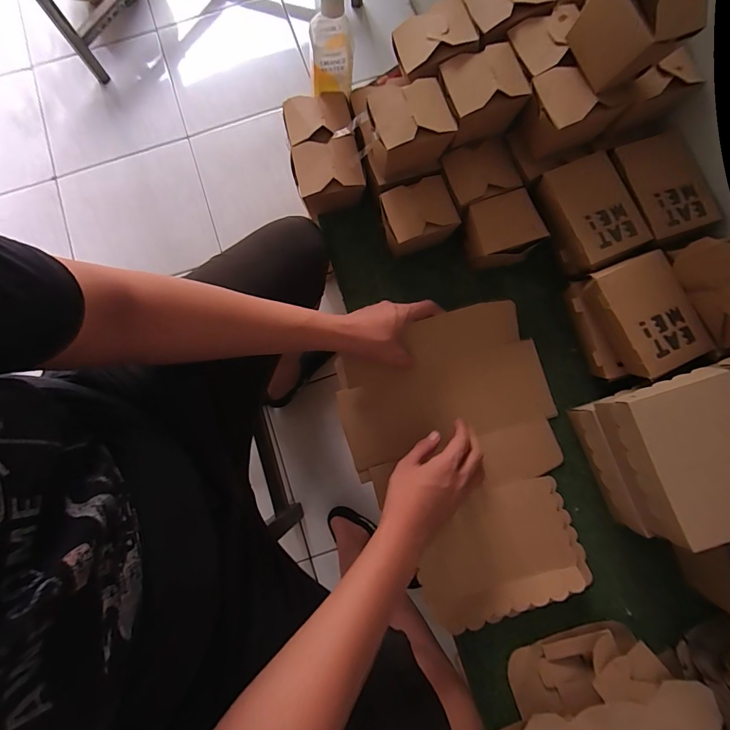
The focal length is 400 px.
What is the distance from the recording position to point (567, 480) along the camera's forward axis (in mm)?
620

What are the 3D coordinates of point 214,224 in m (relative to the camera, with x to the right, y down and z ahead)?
(-0.432, -0.403, 1.106)

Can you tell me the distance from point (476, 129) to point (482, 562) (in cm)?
60.3

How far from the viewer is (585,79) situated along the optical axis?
48.6cm

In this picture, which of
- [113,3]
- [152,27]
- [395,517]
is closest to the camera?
[395,517]

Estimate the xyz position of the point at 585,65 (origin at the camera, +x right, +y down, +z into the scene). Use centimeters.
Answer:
(26.4, -36.1, 47.3)

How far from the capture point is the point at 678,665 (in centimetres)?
57.6

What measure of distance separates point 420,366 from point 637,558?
15.48 inches

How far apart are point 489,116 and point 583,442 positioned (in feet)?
1.52

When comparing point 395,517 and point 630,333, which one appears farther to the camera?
point 630,333

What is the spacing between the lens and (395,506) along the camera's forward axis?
0.47 m

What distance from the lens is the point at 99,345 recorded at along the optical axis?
0.34 m

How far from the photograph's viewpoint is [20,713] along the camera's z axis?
0.672ft

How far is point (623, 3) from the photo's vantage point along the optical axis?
413 mm

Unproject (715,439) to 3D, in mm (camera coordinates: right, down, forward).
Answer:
(387, 81, 470)

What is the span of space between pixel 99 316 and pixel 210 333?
0.10 metres

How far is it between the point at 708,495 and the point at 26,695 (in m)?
0.60

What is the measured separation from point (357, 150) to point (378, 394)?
353 mm

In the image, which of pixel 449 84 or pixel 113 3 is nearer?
pixel 449 84

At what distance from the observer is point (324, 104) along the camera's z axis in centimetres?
58.1

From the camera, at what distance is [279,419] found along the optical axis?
1.06m

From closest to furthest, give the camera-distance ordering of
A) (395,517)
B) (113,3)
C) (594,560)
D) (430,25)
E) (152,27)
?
(395,517) < (430,25) < (594,560) < (113,3) < (152,27)

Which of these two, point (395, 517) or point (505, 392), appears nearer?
point (395, 517)
